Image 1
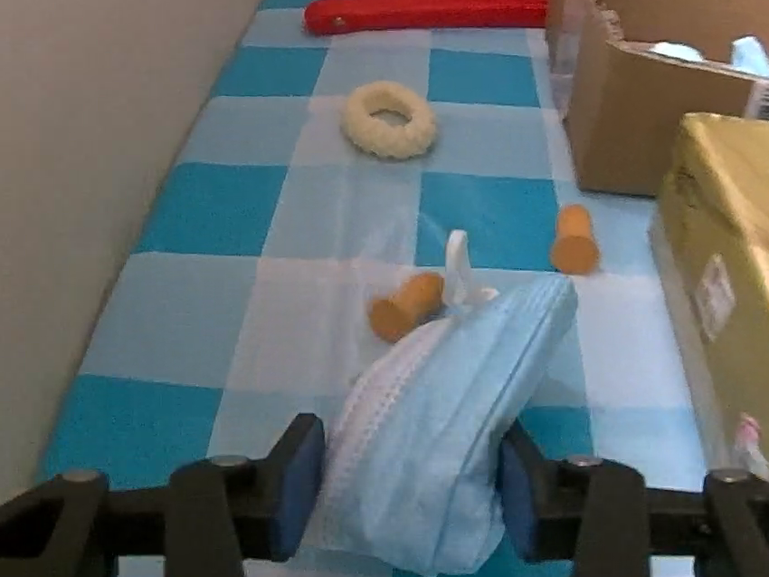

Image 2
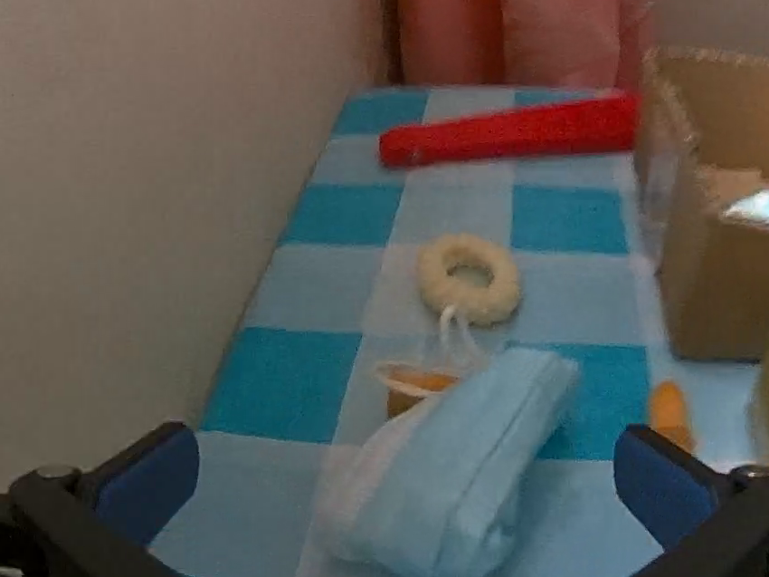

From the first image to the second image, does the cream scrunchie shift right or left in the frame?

right

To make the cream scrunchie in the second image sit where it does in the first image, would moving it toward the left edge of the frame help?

yes

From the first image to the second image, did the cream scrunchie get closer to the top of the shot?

no

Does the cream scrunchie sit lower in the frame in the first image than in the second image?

no

